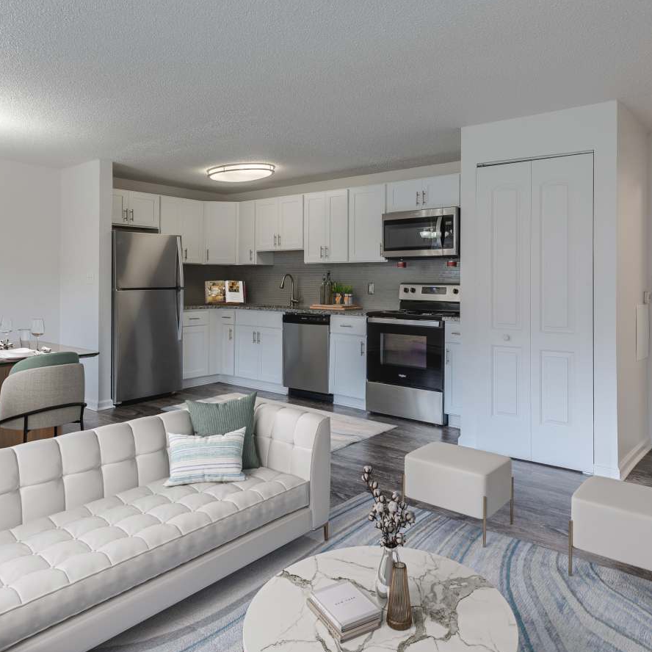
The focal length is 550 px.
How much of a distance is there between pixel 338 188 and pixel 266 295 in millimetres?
1700

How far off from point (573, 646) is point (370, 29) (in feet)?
8.81

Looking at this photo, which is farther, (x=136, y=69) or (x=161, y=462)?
(x=136, y=69)

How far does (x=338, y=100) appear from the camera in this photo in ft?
11.8

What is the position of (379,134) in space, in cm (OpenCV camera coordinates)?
(44, -156, 447)

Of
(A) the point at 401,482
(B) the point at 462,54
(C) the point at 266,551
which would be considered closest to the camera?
(C) the point at 266,551

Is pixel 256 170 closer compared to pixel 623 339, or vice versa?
pixel 623 339

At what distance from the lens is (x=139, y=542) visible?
1.95m

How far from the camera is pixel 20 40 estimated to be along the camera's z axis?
2.67m

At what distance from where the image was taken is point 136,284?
559cm

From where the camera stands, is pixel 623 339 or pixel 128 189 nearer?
pixel 623 339

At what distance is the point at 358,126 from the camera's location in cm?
422

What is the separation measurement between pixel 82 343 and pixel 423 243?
3.58 meters

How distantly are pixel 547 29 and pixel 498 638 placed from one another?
8.34ft

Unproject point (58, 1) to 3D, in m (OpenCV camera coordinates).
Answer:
(-1.15, -1.39, 2.31)

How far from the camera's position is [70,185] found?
570 cm

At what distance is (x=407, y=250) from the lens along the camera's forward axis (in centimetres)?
518

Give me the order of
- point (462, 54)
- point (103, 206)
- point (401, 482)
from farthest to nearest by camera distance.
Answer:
point (103, 206)
point (401, 482)
point (462, 54)

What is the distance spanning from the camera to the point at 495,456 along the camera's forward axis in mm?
3013

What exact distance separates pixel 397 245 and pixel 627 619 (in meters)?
3.65

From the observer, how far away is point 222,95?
3514mm

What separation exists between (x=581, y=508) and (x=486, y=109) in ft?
8.63

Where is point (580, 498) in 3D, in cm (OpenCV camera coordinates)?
(110, 75, 244)
